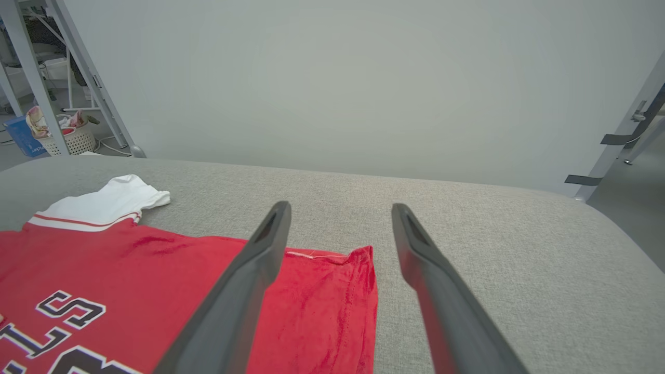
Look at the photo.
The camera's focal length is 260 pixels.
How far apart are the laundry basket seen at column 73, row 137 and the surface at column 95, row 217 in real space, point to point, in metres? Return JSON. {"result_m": 1.366}
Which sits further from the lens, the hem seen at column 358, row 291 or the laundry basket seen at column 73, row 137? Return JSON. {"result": "laundry basket"}
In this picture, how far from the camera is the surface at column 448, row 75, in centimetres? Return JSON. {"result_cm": 45.2}
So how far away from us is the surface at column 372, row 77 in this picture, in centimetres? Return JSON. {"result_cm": 48.6}
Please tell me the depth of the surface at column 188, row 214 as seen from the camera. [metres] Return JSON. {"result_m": 0.322}
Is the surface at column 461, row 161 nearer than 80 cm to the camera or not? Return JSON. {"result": true}
